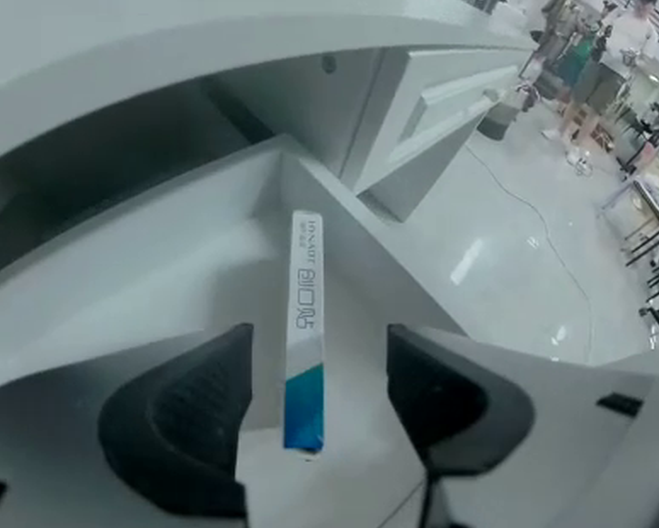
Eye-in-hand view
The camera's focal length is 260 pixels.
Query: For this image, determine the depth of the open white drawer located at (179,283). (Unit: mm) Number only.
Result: 209
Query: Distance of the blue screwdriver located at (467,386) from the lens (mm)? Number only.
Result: No blue screwdriver in this image
